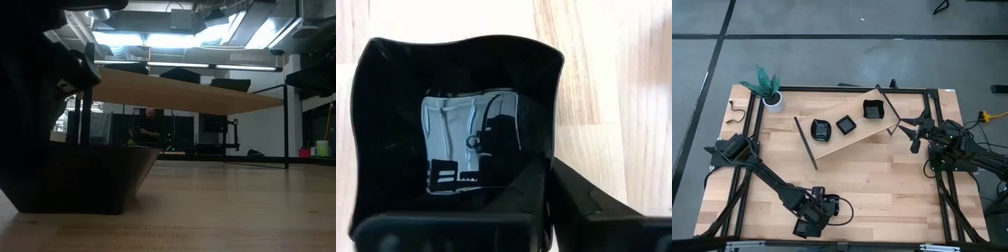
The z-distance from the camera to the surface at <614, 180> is 122 mm.
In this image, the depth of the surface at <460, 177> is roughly 127 mm.
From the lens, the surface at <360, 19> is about 130 mm away.
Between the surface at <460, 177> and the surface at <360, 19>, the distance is 104 mm.
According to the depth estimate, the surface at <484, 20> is 130 mm from the camera.
